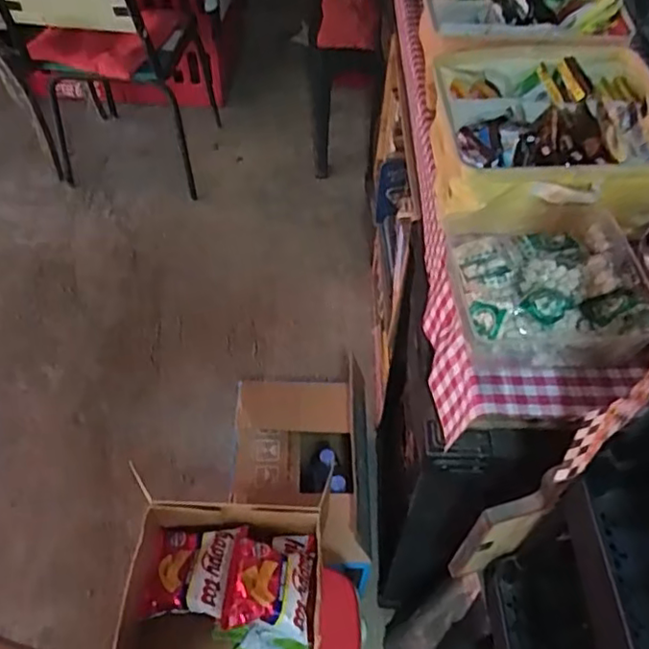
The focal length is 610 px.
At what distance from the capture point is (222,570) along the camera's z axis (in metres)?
0.857

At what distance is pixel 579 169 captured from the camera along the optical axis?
0.705m

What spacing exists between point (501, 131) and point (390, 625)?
3.273 feet

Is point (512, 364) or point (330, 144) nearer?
point (512, 364)

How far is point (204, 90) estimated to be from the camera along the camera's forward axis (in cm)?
223.1

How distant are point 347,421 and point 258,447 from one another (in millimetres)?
191

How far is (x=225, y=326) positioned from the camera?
1.728m

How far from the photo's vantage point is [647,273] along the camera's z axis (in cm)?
65.5

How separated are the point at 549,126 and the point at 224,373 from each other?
45.23 inches

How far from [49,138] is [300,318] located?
3.201 ft

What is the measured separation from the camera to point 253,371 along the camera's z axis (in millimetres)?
1677

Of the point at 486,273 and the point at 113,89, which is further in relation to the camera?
the point at 113,89

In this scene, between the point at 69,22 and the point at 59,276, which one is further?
the point at 59,276

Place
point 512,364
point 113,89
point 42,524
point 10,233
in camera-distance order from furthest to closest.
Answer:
1. point 113,89
2. point 10,233
3. point 42,524
4. point 512,364

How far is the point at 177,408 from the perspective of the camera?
1600 millimetres

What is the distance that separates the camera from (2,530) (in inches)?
53.12

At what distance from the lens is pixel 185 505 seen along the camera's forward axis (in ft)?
2.903

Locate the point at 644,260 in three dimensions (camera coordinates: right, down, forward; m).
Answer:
(0.344, -0.068, 0.665)

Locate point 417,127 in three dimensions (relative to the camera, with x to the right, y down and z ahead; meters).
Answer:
(0.154, -0.328, 1.035)

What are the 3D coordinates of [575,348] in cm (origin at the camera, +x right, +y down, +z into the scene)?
(25.4, 2.4, 61.9)

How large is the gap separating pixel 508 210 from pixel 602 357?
0.212m

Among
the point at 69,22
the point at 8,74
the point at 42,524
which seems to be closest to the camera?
the point at 42,524

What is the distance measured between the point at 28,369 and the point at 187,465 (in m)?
0.521
